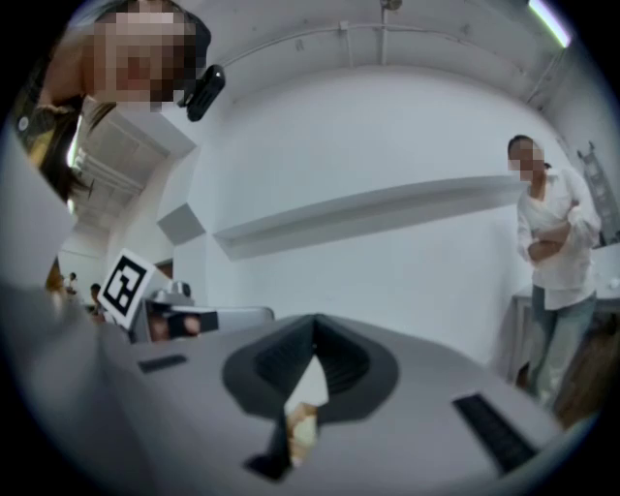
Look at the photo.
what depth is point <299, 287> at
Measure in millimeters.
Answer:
The depth is 726 mm.
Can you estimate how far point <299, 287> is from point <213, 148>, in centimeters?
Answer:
Roughly 111 cm in a straight line.
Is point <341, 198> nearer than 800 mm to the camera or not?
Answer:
Yes.
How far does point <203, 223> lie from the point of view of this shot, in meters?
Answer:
Roughly 0.70 m from the viewpoint.
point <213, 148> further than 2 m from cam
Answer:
No.
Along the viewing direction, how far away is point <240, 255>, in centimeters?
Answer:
Point <240, 255> sits about 84 cm away.
